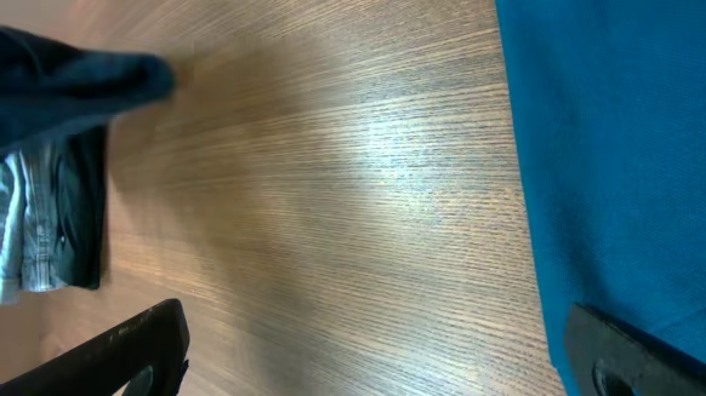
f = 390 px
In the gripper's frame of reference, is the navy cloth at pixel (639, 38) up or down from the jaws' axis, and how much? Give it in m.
Up 0.059 m.
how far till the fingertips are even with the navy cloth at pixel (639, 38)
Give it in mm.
68 mm.
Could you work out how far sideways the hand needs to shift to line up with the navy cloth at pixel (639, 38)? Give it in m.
Right 0.086 m.
